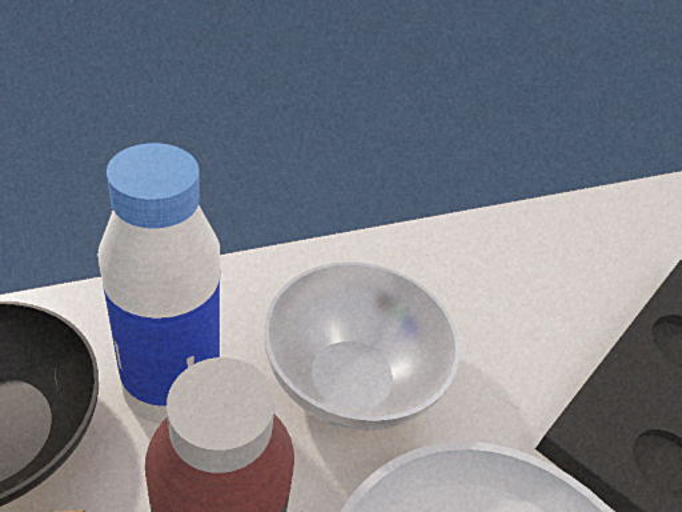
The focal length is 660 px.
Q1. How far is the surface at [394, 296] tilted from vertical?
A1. 25°

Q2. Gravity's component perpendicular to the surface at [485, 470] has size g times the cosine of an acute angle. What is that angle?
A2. 57°

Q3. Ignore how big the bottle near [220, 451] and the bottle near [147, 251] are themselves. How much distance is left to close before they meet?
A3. 3.6 cm

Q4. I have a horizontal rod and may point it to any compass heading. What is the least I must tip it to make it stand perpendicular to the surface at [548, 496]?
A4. 35°

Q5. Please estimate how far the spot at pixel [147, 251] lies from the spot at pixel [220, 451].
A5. 8.2 cm

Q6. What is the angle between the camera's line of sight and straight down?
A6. 45°

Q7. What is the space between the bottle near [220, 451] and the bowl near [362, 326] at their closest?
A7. 3.3 cm

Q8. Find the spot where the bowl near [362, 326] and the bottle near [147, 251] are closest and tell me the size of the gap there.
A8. 1.9 cm

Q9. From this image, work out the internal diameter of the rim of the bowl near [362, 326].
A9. 8.6 cm

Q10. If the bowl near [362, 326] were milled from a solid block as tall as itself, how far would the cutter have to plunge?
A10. 3.3 cm

